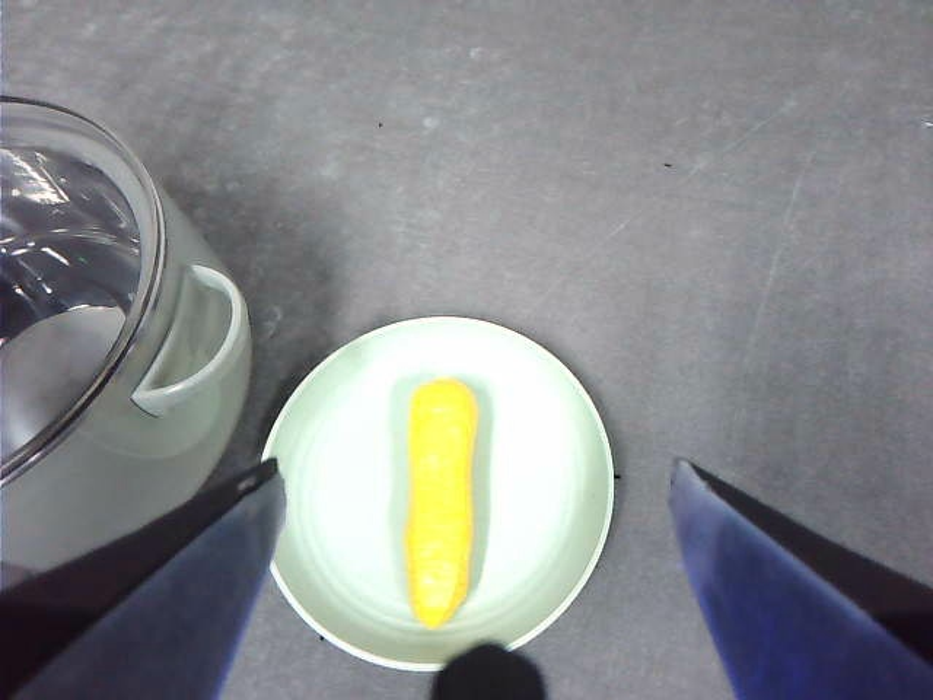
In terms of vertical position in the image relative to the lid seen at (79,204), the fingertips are further down.
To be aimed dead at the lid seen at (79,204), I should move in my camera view up.
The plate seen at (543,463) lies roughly 26.1 cm from the fingertips.
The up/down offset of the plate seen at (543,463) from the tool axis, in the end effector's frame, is 13.2 cm down.
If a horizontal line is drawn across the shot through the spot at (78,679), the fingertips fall above it.
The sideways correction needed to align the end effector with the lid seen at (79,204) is 23.3 cm to the left.
